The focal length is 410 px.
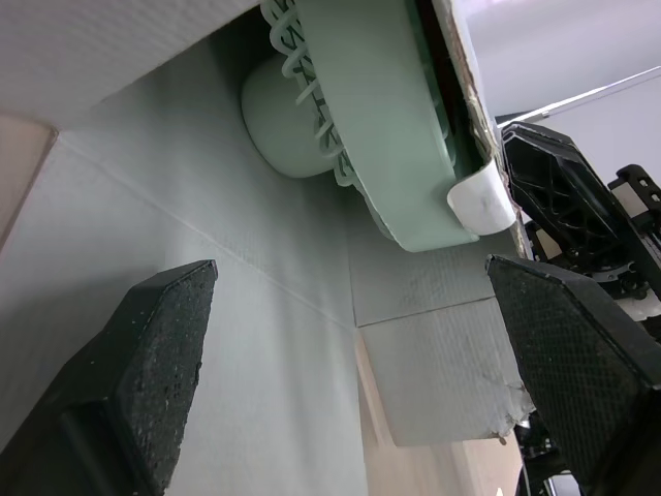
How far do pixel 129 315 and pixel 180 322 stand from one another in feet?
0.041

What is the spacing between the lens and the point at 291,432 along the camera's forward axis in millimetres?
128

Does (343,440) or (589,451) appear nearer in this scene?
(589,451)

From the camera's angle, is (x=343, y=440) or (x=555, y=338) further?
(x=343, y=440)

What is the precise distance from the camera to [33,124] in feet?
0.262

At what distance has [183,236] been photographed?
0.358 ft

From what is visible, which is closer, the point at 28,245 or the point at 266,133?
the point at 28,245

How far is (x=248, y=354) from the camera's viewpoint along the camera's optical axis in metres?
0.119

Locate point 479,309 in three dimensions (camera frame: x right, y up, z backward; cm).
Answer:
(7.2, -3.0, -19.4)

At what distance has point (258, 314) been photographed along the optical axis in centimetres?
12.9

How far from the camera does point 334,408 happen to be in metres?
0.159

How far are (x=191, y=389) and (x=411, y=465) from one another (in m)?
0.176

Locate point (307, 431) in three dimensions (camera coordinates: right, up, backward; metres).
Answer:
(-0.008, -0.062, -0.136)

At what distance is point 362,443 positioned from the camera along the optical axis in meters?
0.174

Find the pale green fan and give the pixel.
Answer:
[382,154]

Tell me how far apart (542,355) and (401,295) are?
0.433 ft

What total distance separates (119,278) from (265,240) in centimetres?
6.5

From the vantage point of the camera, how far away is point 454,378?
0.204 meters
